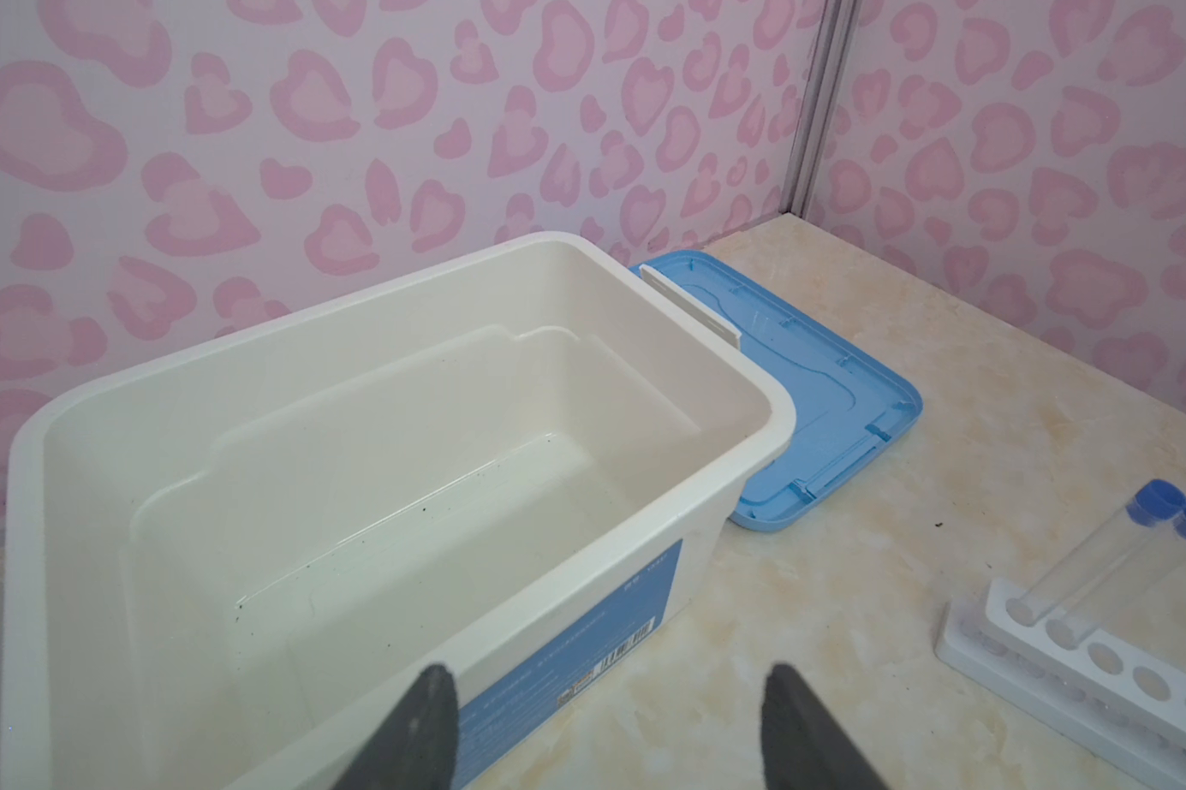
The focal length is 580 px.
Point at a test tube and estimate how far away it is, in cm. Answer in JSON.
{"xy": [1153, 506], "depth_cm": 27.3}
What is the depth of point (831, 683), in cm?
36.7
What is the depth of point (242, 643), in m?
0.368
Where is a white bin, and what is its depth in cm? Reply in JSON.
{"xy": [365, 491], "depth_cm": 41.6}
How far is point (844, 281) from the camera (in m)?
0.709
